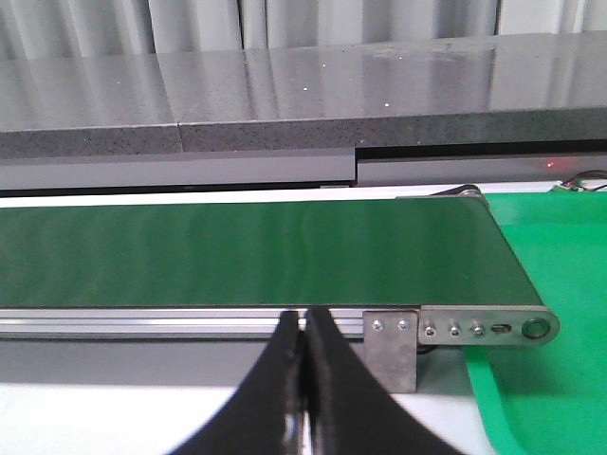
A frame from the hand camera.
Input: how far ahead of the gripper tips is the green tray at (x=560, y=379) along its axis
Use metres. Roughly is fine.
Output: Roughly 0.16 metres
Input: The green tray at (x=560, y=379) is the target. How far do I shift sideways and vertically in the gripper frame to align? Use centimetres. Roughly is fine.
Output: 17 centimetres to the right, 14 centimetres down
